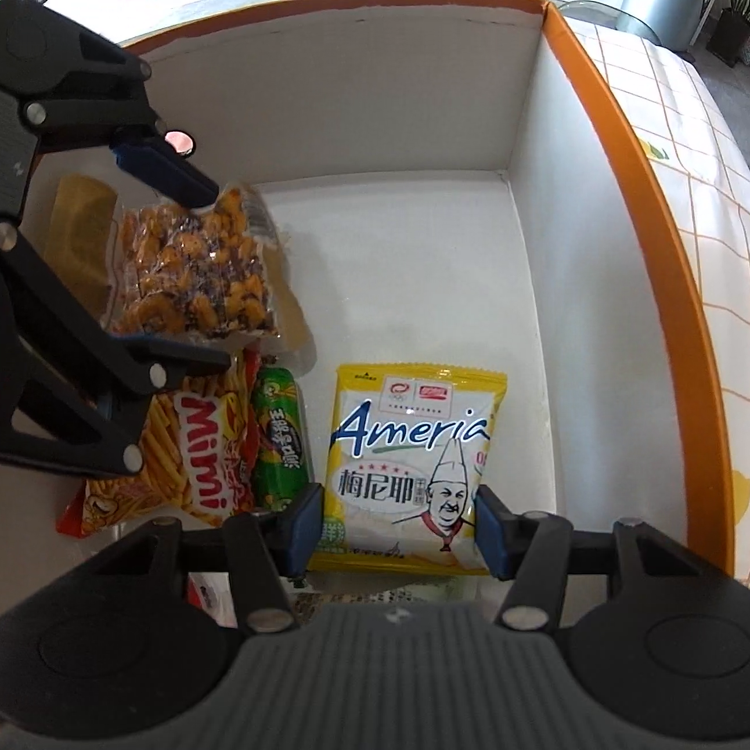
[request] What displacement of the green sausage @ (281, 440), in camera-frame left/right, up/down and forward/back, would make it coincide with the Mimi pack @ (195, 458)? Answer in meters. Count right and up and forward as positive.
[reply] [-0.028, -0.005, -0.025]
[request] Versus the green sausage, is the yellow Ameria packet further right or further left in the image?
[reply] right
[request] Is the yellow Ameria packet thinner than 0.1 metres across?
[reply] yes
